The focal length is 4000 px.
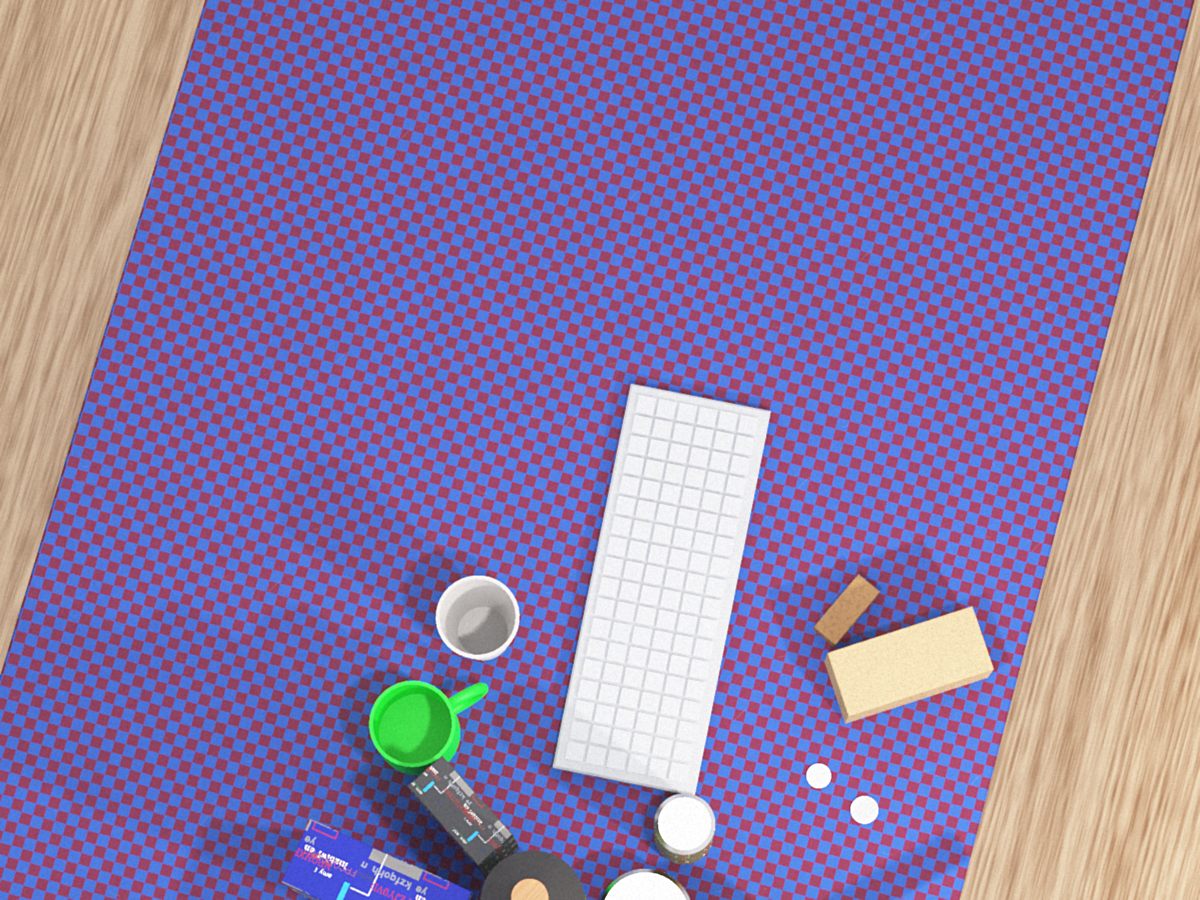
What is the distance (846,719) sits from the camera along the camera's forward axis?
358.3cm

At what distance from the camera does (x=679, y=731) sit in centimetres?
359.8

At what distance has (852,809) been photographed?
3.599m

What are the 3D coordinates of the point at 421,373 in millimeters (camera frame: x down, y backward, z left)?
(-70, -3675, 164)

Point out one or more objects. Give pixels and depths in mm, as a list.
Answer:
- can (684,828): 3467 mm
- cup (477,617): 3632 mm

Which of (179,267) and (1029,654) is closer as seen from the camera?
(179,267)

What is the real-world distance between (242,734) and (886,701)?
0.583m

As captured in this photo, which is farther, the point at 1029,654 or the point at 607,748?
the point at 1029,654

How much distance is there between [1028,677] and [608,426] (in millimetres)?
882

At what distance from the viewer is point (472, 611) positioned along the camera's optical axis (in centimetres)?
363.3

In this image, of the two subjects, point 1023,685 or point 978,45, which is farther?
point 1023,685

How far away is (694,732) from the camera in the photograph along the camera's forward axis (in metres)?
3.598

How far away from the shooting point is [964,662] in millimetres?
3554

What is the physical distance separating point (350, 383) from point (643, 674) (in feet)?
1.252

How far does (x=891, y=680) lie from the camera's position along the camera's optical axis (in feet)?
11.654

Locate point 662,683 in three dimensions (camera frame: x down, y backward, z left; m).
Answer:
(0.210, -3.606, -0.056)

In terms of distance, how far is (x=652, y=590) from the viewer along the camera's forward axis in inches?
142.54

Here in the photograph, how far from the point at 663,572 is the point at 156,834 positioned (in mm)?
515
